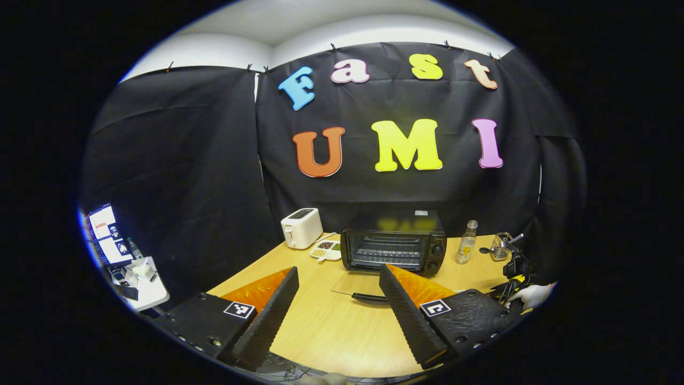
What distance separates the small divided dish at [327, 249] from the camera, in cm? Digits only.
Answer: 67.8
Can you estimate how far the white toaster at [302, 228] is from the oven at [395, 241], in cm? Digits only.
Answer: 39.4
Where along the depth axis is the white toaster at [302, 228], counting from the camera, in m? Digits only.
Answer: 0.708
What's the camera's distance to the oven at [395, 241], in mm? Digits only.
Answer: 640
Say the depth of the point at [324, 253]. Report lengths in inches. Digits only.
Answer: 25.8
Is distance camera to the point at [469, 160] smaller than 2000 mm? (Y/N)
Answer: Y
